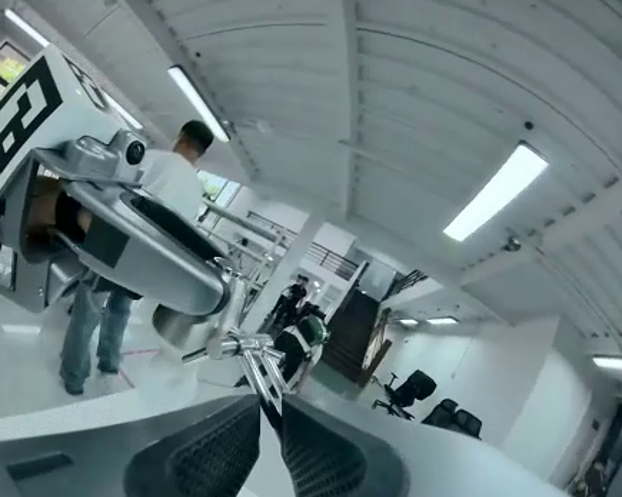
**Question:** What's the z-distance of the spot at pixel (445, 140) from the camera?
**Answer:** 168.9 centimeters.

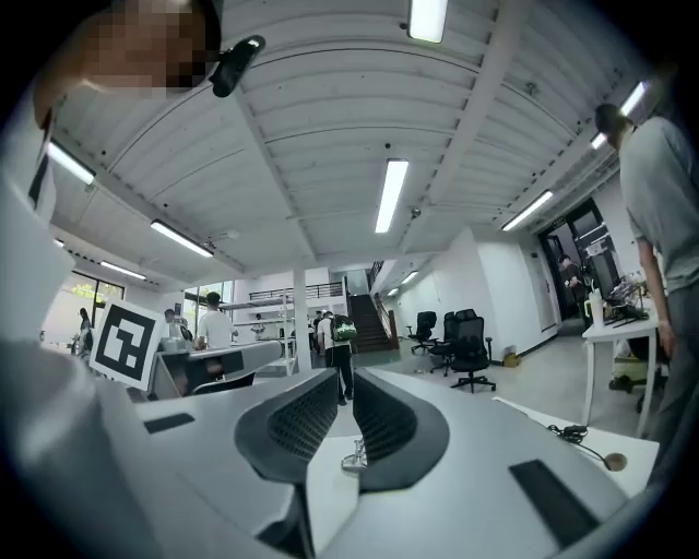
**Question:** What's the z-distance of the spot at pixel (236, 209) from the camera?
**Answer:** 200.2 centimeters.

